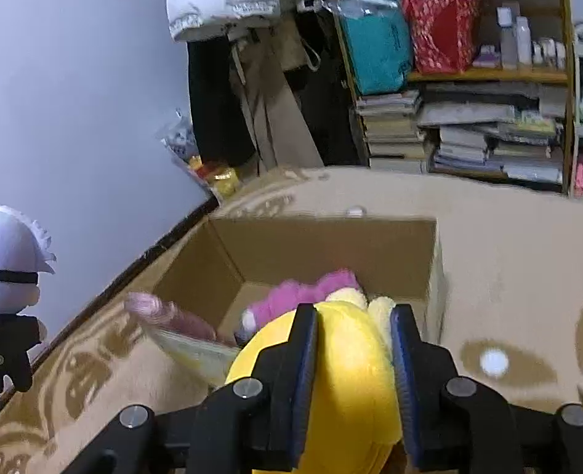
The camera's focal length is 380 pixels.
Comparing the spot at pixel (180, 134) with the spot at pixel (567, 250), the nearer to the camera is the spot at pixel (567, 250).
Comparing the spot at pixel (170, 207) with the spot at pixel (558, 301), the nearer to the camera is the spot at pixel (558, 301).
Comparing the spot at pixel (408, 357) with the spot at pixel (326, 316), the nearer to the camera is the spot at pixel (408, 357).
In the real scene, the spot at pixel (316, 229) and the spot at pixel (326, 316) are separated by 238 millimetres, point to point.
